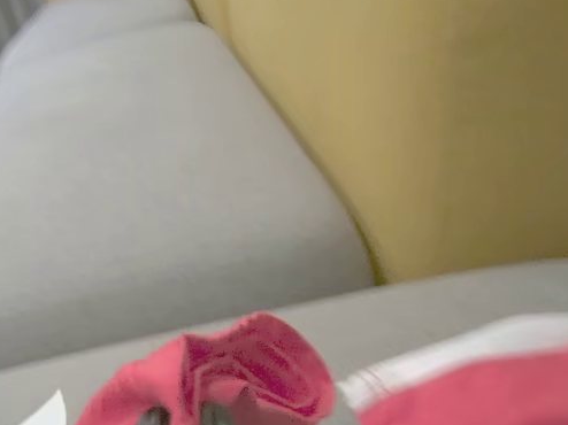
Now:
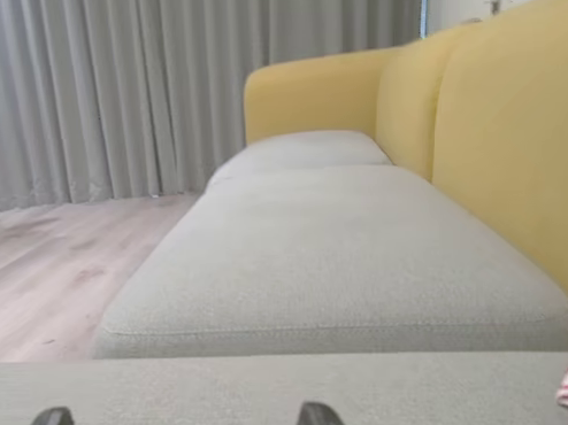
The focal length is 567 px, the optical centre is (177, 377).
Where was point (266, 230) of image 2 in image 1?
[22, 162]
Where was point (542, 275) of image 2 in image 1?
[308, 176]
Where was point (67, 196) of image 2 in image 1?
out of view
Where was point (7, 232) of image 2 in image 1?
out of view
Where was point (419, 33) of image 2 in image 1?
out of view
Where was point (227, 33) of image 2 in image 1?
out of view
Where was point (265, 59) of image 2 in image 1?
out of view
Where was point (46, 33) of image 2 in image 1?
out of view
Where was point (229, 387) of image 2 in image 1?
out of view
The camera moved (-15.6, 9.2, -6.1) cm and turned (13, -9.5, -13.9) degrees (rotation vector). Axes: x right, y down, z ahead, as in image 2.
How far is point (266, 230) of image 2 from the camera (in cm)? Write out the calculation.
Match in image 1: (22, 162)
Lens distortion: small
With the camera's turn undone = (22, 162) rotated by (-13, 9.5, 13.9) degrees = (161, 285)
Shift in x = 161 - 266 = -105 px
Pixels from centre = 161 - 177 = -16 px
Depth = (focal length × move right - pixels from centre × move ahead) / shift = (567 × (-15.6) - (-16) × (-6.1)) / (-105) = (-8845.2 - 97.6) / (-105) = -8942.8 / (-105) = 85.2 cm
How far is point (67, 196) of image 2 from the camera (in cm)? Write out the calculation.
Match in image 1: out of view, so can't triangulate
Depth by eye ≈ 389.3 cm
